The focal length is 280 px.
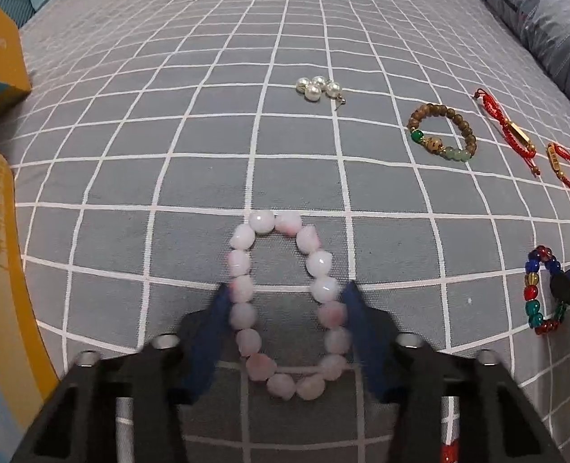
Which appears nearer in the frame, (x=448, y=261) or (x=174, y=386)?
(x=174, y=386)

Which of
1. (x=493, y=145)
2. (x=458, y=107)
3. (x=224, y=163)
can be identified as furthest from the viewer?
(x=458, y=107)

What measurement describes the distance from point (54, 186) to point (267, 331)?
0.541 ft

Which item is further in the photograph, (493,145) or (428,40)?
(428,40)

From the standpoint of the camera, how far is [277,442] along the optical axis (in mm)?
92

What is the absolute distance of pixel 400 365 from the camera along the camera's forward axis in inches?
2.73

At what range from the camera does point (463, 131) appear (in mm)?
174

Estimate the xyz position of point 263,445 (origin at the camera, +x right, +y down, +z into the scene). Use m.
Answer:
(-0.009, 0.091, 0.091)

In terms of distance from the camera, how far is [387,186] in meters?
0.146

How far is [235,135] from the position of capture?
0.157 meters

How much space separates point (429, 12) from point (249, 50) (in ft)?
1.410

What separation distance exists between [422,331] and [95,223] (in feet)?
0.586

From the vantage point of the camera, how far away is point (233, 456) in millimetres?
88

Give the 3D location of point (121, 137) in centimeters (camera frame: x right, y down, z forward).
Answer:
(-11.0, -6.3, 15.5)

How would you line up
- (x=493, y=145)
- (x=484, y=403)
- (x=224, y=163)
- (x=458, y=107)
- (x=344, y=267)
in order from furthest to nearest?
(x=458, y=107), (x=493, y=145), (x=224, y=163), (x=344, y=267), (x=484, y=403)

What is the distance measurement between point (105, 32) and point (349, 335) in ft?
1.546

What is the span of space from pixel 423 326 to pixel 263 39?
10.85 inches

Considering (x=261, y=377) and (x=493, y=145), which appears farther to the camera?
(x=493, y=145)

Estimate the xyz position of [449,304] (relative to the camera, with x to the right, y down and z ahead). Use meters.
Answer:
(0.084, 0.038, 0.119)

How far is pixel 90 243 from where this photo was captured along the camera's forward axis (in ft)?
0.402

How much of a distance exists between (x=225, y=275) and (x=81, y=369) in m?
0.075

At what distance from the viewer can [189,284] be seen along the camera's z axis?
0.119m

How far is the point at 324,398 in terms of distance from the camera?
0.332ft
